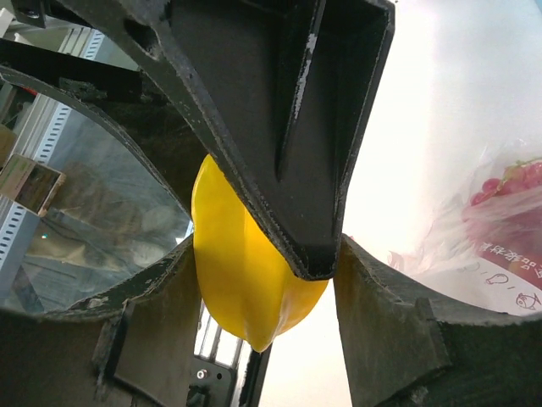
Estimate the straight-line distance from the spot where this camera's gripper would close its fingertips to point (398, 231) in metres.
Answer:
0.245

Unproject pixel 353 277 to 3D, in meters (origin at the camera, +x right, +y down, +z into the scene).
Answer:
(0.026, 0.024, 0.107)

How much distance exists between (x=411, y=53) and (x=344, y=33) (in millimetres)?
386

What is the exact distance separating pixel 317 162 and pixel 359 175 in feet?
1.010

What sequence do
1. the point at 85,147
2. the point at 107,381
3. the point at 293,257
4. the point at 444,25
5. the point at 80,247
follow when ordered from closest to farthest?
the point at 107,381 < the point at 293,257 < the point at 444,25 < the point at 80,247 < the point at 85,147

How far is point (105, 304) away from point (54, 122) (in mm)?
682

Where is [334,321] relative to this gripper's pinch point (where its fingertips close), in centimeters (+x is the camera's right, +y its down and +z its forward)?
(6.6, 10.7, 19.5)

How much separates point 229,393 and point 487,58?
481mm

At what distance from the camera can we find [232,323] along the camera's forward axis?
0.120 metres

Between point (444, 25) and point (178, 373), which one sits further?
point (444, 25)

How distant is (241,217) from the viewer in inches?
4.31

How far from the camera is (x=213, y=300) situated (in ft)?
0.394

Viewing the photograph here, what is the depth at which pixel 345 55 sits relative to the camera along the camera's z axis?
0.096 metres

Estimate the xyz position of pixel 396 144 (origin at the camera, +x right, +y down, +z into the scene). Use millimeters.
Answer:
(144, -69, 385)

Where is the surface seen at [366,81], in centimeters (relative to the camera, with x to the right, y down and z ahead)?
(2.6, -3.4, 9.3)

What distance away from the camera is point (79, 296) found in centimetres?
46.7

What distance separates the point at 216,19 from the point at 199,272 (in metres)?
0.082

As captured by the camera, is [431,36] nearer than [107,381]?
No

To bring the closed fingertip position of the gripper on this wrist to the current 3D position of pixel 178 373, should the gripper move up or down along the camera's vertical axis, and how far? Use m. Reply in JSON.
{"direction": "down", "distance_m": 0.033}

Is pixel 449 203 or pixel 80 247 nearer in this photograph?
pixel 449 203

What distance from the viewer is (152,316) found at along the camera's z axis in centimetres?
7.6

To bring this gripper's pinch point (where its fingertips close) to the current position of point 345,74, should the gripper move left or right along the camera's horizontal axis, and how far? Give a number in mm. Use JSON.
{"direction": "right", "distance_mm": 23}

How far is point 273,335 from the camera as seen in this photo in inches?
4.54

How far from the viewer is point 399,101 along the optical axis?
15.84 inches

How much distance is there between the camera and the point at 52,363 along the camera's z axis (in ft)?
0.153

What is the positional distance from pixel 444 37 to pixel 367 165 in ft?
0.636

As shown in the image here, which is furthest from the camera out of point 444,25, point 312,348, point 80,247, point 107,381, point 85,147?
point 85,147
